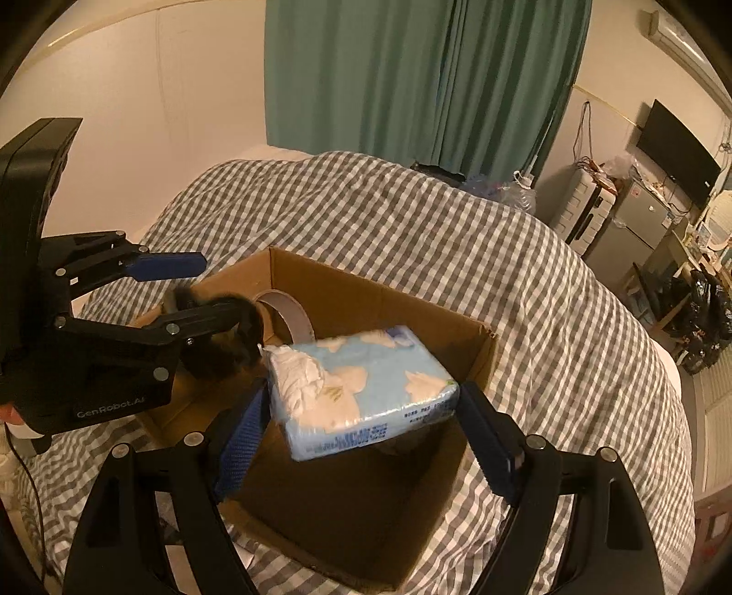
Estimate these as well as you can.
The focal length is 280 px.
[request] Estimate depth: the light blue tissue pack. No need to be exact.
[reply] 103 millimetres
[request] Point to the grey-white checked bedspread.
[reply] <412, 219>
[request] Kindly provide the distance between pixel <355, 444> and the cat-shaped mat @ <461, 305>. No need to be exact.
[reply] not visible
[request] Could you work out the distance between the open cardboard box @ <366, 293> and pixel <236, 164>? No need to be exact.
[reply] 470 millimetres
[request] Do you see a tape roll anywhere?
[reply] yes
